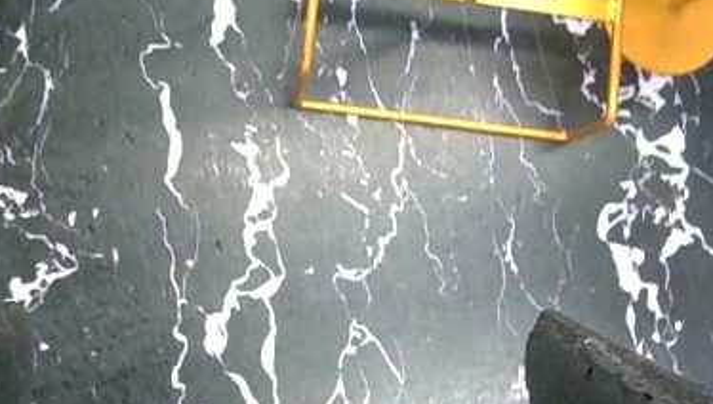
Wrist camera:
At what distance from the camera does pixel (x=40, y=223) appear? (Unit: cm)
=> Approximately 40.0 centimetres
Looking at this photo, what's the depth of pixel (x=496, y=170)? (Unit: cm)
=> Approximately 44.2 centimetres
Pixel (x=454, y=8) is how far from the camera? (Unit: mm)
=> Approximately 444 millimetres
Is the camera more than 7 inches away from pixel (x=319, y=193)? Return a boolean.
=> True
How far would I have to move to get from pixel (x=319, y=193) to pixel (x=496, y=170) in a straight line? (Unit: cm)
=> Approximately 9.5 centimetres
